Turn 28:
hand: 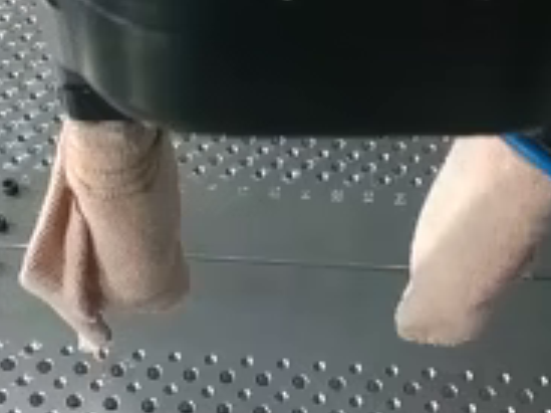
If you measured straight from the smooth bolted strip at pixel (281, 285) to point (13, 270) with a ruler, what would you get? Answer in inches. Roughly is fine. Measured in 3D, the distance from the smooth bolted strip at pixel (281, 285) to point (13, 270) is 6 in.
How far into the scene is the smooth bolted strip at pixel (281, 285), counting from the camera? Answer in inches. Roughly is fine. From the lens, the smooth bolted strip at pixel (281, 285) is about 21 in away.
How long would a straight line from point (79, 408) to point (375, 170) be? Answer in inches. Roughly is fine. Between point (79, 408) and point (375, 170), the distance is 9 in.
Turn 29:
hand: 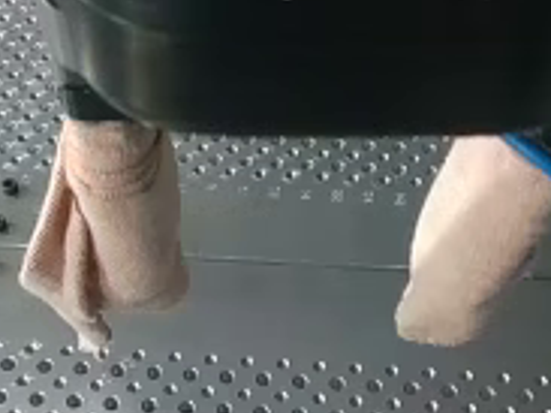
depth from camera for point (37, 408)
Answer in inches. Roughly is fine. The distance from the camera to point (37, 408) is 19 in.
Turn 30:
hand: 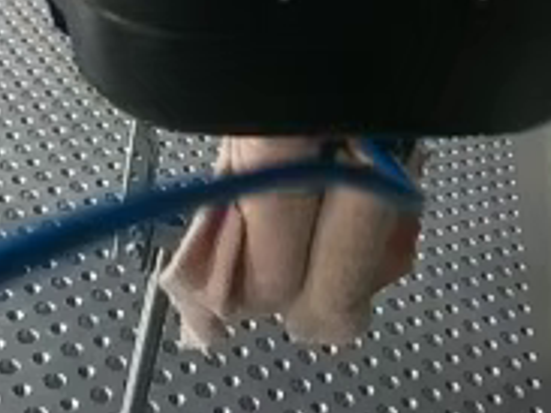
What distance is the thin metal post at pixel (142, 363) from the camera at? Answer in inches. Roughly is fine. The distance from the camera to the thin metal post at pixel (142, 363) comes out to 12 in.
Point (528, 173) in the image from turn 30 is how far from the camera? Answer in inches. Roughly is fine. Point (528, 173) in the image from turn 30 is at a depth of 25 in.
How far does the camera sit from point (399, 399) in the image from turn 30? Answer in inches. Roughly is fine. Point (399, 399) in the image from turn 30 has a depth from the camera of 16 in.
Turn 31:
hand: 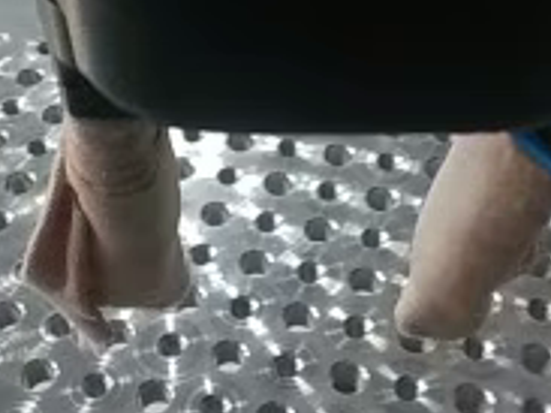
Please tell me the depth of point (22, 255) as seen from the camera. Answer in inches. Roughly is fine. The distance from the camera to point (22, 255) comes out to 9 in.
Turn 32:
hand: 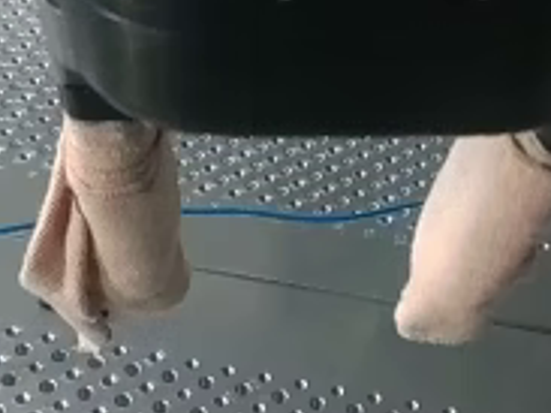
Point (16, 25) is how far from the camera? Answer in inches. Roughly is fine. The distance from the camera to point (16, 25) comes out to 28 in.
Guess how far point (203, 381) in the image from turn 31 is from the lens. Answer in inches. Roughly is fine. The depth of point (203, 381) in the image from turn 31 is 8 in.
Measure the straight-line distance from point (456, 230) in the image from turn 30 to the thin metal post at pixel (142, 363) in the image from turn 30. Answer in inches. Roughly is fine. The 3D distance between point (456, 230) in the image from turn 30 and the thin metal post at pixel (142, 363) in the image from turn 30 comes to 11 in.
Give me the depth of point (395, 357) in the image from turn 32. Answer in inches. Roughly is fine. Seen from the camera, point (395, 357) in the image from turn 32 lies at a depth of 20 in.
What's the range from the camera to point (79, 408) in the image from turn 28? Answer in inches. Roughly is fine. The distance from the camera to point (79, 408) in the image from turn 28 comes out to 19 in.
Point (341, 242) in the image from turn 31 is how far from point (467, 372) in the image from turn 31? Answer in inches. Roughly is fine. The distance of point (467, 372) in the image from turn 31 from point (341, 242) in the image from turn 31 is about 2 in.
